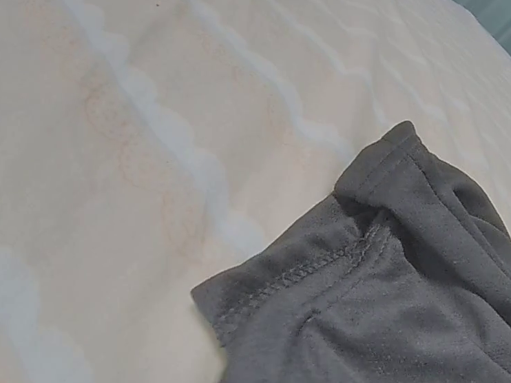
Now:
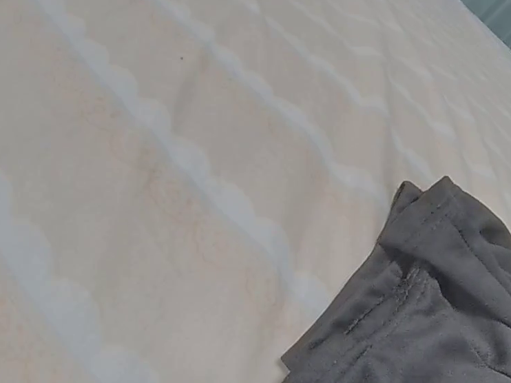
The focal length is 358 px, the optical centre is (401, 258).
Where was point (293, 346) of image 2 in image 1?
[205, 281]
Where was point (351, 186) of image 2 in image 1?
[315, 140]
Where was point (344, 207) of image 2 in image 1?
[303, 158]
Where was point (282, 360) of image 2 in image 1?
[190, 295]
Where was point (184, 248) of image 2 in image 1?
[106, 163]
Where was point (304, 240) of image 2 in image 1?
[246, 179]
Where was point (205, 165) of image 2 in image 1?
[153, 94]
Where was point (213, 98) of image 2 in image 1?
[180, 41]
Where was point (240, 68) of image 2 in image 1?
[217, 22]
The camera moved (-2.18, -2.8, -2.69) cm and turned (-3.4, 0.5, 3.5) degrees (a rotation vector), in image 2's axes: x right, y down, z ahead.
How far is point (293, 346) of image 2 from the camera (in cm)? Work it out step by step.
Match in image 1: (205, 281)
Lens distortion: too large to triangulate
Depth by eye ≈ 13.2 cm
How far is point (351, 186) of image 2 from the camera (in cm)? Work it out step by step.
Match in image 1: (315, 140)
Lens distortion: too large to triangulate
Depth by eye ≈ 20.1 cm
